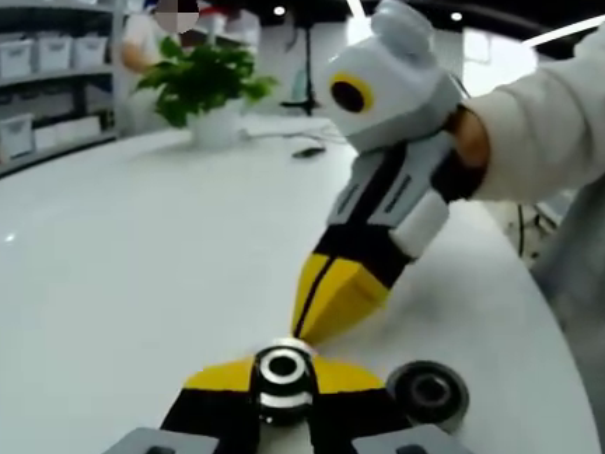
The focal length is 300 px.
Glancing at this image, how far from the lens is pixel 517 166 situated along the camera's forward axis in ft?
0.558

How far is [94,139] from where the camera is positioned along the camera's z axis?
73.96 inches

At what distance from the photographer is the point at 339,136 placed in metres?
0.973

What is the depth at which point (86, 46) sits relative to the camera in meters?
1.428

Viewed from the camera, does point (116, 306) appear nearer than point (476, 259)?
Yes

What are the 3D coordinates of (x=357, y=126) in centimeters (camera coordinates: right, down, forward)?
(3.5, -6.2, 17.8)

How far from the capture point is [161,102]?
0.649 metres

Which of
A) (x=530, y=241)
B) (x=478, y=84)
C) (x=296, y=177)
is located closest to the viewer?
(x=296, y=177)

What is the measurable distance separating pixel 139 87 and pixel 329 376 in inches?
30.41

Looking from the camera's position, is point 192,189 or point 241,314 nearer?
point 241,314

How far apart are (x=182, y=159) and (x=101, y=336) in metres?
0.554

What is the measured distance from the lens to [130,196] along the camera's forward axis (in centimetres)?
38.4

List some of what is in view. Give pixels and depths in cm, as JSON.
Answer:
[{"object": "potted plant", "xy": [203, 88], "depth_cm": 64.0}]

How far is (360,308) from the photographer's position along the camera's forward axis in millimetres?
141

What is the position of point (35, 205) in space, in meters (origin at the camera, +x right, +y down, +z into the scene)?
(-0.445, -0.035, 0.350)

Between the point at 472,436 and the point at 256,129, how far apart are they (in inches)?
44.53

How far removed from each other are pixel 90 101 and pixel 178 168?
2.537 meters

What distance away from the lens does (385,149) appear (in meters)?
0.184
